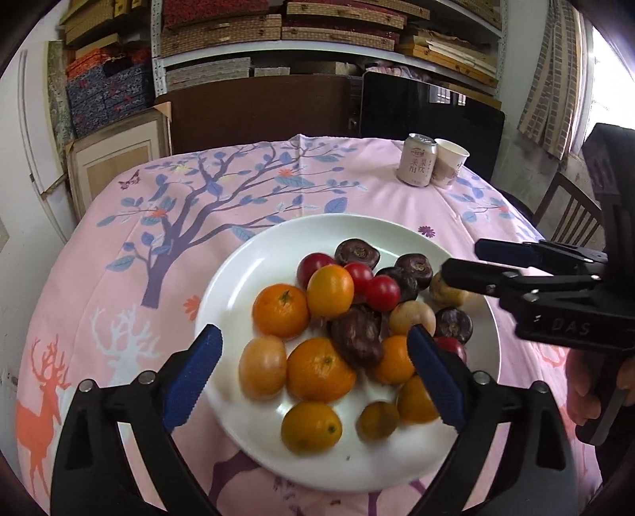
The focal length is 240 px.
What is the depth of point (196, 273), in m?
0.241
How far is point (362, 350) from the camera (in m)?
0.139
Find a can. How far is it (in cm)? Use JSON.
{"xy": [415, 169], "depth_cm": 38.7}
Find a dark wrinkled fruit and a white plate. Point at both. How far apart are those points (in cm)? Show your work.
Dark wrinkled fruit: pixel (351, 251), depth ~ 23.3 cm
White plate: pixel (413, 452), depth ~ 12.1 cm
Offset in the image plane ~ 14.6 cm
Depth offset = 23.3 - 12.1 = 11.2 cm
Total distance = sqrt(offset in the image plane**2 + depth offset**2) = sqrt(14.6**2 + 11.2**2) = 18.4 cm
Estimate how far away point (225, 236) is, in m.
0.278
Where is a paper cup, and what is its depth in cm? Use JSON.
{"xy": [453, 156], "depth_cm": 36.1}
